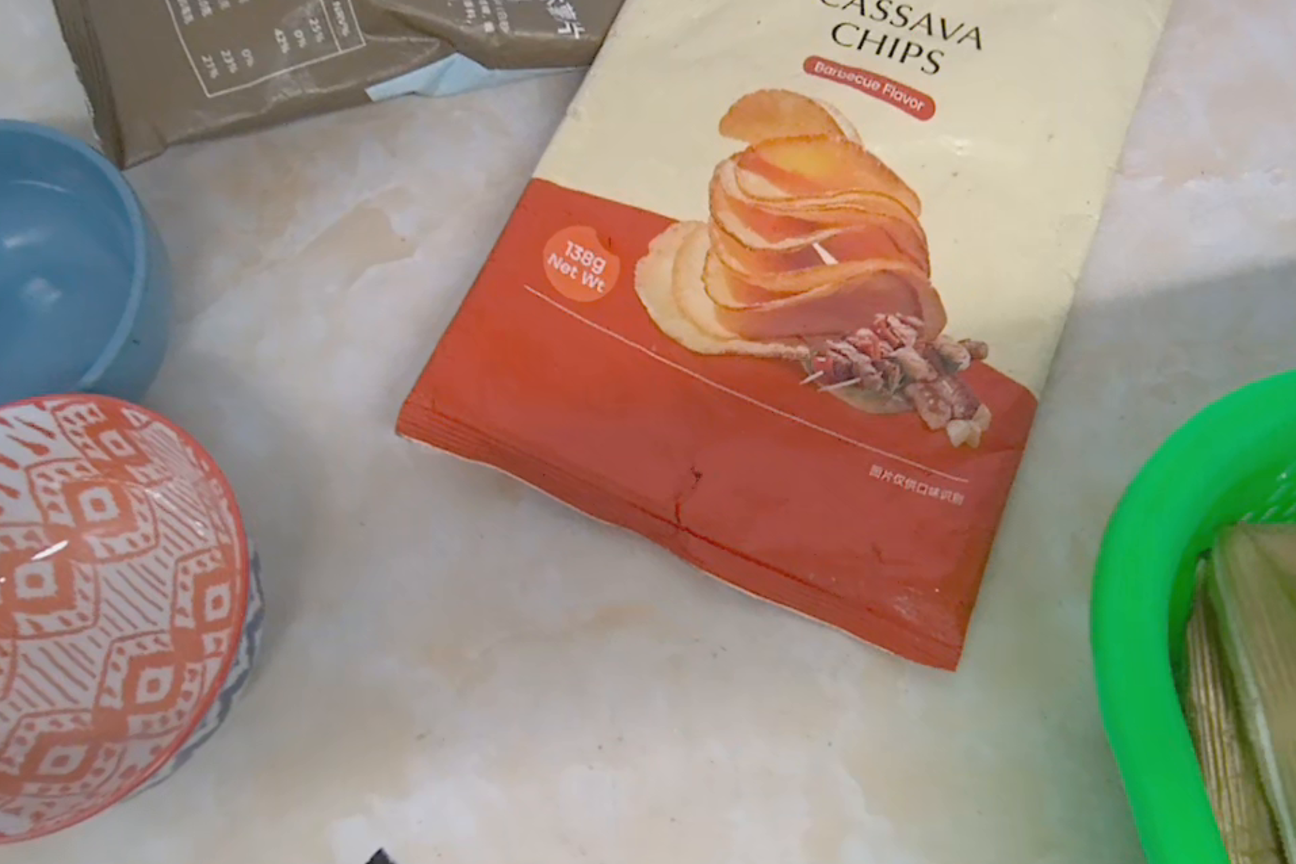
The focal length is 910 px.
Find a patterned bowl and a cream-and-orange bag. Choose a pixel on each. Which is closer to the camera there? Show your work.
Patterned bowl: pixel (37, 595), depth ≈ 27.6 cm
Cream-and-orange bag: pixel (759, 318), depth ≈ 30.5 cm
Comparison: 27.6 < 30.5
Closer to the camera: patterned bowl
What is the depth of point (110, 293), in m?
0.316
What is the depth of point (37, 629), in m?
0.275
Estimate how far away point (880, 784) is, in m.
0.281
